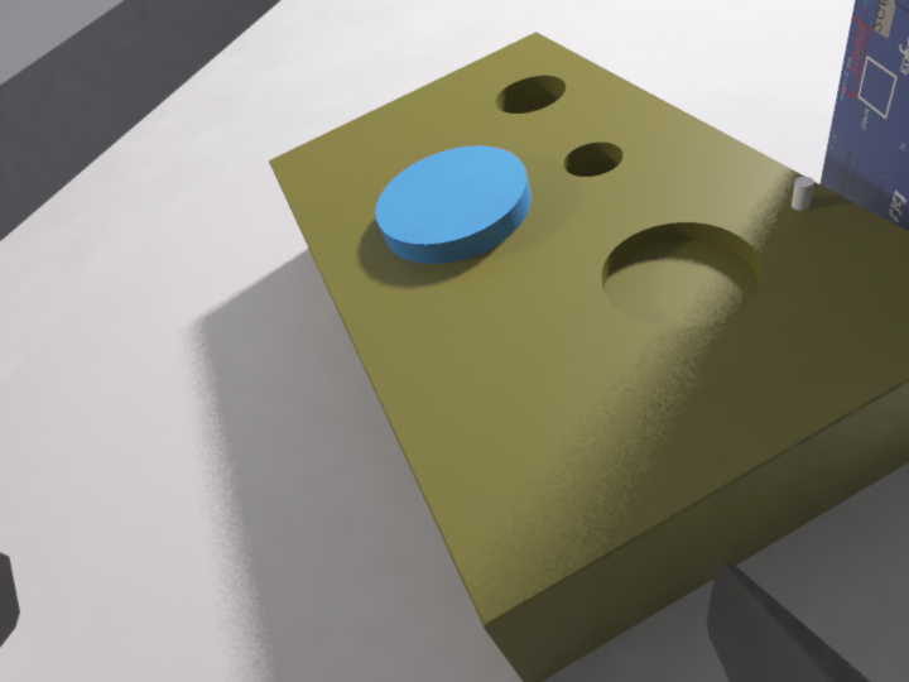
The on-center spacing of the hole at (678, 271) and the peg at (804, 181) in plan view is 3.7 cm.
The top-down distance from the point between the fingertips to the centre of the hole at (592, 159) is 14.7 cm.
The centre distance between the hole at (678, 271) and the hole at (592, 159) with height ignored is 5.8 cm.
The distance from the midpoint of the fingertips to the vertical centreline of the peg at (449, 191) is 12.7 cm.
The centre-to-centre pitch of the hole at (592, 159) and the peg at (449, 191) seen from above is 4.6 cm.
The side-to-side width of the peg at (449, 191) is 4.8 cm.
